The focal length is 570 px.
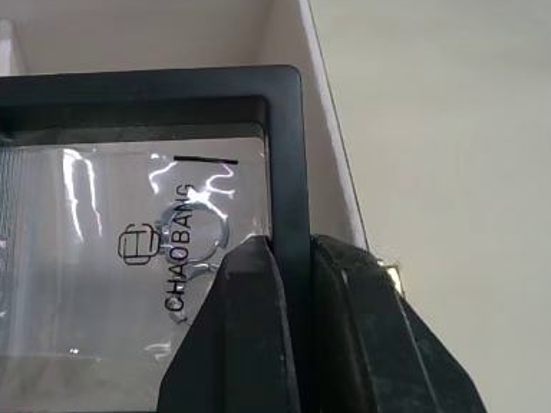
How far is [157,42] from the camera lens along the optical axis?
0.551 feet

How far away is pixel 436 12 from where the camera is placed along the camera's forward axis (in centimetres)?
23.3

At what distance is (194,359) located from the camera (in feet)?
0.225

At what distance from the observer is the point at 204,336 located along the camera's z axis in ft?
0.239

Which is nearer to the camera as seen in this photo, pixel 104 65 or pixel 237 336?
pixel 237 336

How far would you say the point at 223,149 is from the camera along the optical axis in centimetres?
10.8

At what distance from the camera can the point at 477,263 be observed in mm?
188

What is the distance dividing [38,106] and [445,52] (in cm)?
17.0

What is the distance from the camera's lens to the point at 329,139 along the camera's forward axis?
0.430 feet

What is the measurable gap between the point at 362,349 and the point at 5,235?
7.1 centimetres

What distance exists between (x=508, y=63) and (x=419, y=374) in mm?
195

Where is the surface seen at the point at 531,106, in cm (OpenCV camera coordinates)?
(9.7, -3.8, 22.0)

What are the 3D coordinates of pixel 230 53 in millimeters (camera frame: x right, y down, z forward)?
(-14, -48, 177)

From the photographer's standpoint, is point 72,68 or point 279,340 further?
point 72,68

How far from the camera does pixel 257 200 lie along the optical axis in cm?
10.4

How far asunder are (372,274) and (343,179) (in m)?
0.047

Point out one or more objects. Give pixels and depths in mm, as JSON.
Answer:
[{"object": "black display case", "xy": [124, 287], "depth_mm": 102}]

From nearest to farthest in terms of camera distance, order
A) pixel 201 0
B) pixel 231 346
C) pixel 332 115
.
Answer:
pixel 231 346, pixel 332 115, pixel 201 0
